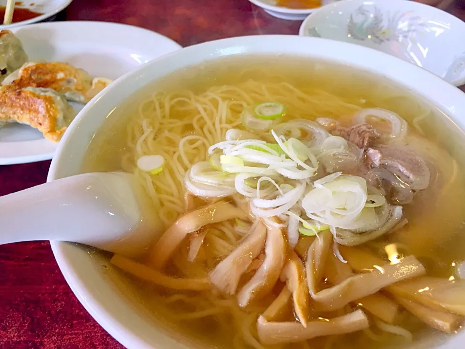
From where the picture was taken, the gyoza dumpling @ <58, 79> is about 37.7 cm away.
